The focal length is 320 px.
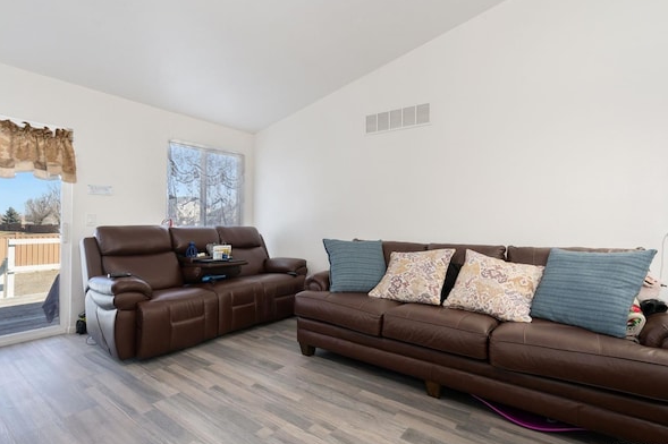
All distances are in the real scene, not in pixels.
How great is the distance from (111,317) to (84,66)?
7.57 ft

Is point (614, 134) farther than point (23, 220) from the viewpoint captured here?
No

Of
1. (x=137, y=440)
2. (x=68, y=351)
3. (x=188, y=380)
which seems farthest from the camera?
(x=68, y=351)

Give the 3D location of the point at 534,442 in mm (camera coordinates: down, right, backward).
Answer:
(1147, 1042, -1731)

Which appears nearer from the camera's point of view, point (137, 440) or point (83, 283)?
point (137, 440)

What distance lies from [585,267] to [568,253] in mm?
202

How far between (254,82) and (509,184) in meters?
2.83

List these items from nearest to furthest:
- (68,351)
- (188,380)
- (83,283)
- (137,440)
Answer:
(137,440) < (188,380) < (68,351) < (83,283)

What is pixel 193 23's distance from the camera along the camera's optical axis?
8.48 ft

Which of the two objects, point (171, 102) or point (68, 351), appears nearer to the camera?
point (68, 351)

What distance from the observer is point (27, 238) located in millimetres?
3012

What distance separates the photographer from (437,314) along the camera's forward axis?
7.21 feet

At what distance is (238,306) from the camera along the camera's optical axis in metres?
3.18

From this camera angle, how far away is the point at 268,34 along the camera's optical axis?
286cm

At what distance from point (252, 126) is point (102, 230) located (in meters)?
2.47

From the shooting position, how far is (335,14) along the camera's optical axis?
274cm

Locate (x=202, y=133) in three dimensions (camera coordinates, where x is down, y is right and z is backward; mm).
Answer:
(-1220, -1803, -4324)

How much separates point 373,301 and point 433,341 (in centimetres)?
55

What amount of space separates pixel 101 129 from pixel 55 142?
17.7 inches

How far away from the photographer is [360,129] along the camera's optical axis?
3827 millimetres

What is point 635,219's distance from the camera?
248 cm

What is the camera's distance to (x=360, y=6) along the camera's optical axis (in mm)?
2691

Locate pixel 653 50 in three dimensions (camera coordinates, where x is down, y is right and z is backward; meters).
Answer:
(-1.25, 2.32, -2.40)
